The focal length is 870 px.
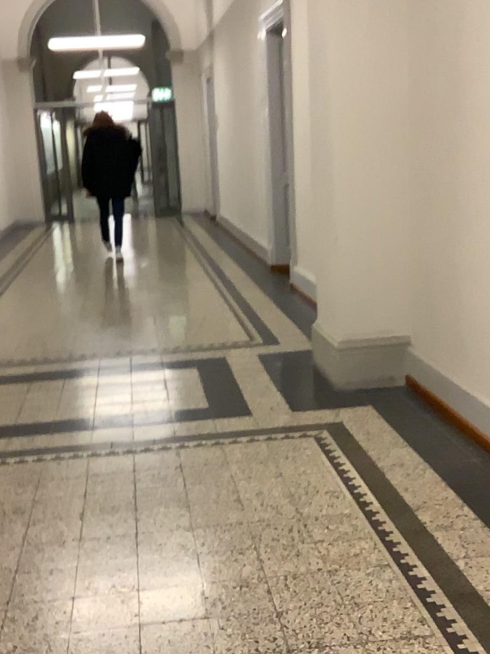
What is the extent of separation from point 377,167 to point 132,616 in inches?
107

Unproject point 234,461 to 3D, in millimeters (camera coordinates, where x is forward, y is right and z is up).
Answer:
(3812, -48, -583)

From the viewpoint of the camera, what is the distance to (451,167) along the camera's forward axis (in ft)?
13.1

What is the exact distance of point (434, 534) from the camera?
9.83 ft

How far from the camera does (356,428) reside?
13.6ft

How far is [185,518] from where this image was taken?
326 centimetres

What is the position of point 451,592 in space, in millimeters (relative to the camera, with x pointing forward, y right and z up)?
(2628, 604, -779)

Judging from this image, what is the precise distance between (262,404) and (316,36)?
201 centimetres

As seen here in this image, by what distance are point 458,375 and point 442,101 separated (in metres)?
1.28

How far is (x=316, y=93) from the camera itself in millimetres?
4716

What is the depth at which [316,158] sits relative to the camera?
187 inches

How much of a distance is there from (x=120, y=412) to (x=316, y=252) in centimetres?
138

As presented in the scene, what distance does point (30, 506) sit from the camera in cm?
341

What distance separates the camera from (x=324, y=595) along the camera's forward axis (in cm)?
266

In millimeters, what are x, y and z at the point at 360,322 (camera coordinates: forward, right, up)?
(4682, 617, 26)

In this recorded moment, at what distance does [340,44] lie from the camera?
4468 mm
